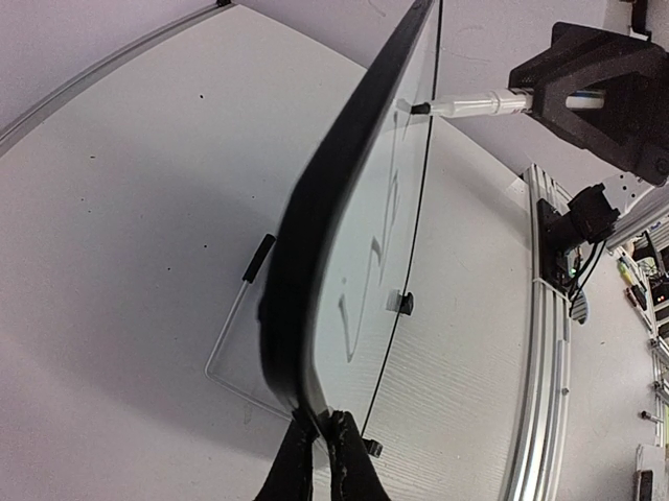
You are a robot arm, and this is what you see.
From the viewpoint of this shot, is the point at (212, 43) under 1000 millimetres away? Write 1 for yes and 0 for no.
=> 1
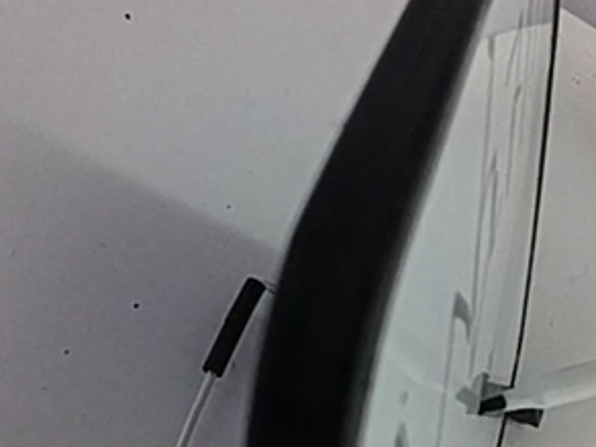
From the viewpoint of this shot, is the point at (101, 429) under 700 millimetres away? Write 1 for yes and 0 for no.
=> 1
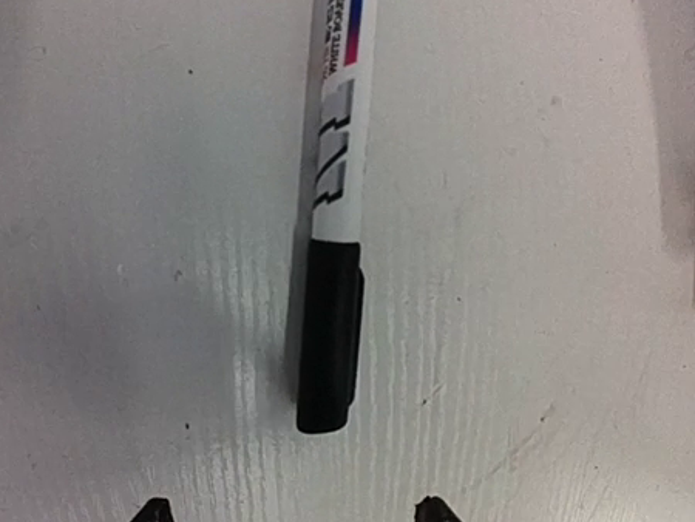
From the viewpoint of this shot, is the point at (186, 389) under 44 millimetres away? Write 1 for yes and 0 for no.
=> 0
